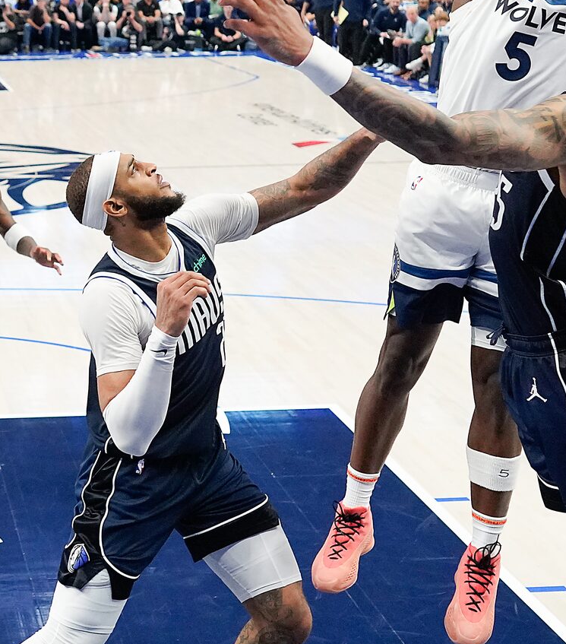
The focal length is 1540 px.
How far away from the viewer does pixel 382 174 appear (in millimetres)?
14556

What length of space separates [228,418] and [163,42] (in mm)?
19393

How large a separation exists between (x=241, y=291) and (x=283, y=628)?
231 inches

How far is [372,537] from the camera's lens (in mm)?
5144

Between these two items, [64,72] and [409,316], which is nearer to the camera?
[409,316]

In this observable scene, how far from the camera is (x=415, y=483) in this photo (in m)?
6.53

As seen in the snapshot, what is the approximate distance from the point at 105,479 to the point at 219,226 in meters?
0.76

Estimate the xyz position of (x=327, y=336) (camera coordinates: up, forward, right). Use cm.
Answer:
(-8, 886, 26)

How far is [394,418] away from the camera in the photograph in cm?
486

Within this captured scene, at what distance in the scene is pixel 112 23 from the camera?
25465 millimetres

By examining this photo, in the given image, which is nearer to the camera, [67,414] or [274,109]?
[67,414]

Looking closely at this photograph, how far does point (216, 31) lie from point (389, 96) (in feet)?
76.4

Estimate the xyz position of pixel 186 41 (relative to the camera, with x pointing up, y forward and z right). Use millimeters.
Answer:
(4787, 26142, -1653)

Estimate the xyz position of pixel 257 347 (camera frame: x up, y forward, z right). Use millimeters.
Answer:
(-138, 8661, -143)

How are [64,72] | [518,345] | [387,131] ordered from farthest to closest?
[64,72] > [518,345] > [387,131]

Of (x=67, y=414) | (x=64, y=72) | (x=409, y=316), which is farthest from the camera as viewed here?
(x=64, y=72)

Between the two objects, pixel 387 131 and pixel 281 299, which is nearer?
pixel 387 131

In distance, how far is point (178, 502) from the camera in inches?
157

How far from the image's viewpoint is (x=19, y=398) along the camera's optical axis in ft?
25.3

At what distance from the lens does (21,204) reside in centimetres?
1217

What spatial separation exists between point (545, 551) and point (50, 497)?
78.3 inches

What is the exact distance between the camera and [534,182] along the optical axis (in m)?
3.61

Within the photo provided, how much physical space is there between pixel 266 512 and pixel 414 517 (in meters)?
2.09
